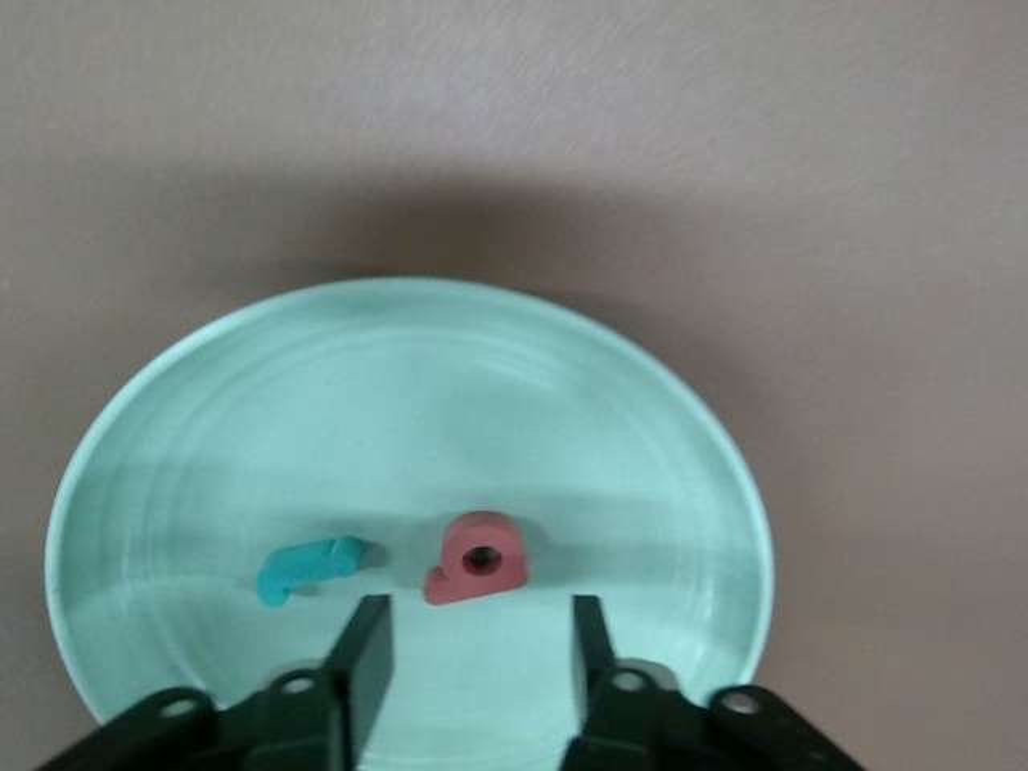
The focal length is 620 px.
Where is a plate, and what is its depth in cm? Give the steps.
Location: (373, 410)
Edge pixels: (52, 523), (765, 523)
Size in the image = 765 - 52 = 713 px
Actual size ≈ 18.5 cm
Distance from the camera = focal length · actual size / size in the image = 620 · 18.5 / 713 = 16.1 cm
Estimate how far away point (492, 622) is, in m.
0.20
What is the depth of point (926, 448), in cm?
19.2
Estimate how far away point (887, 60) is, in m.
0.15
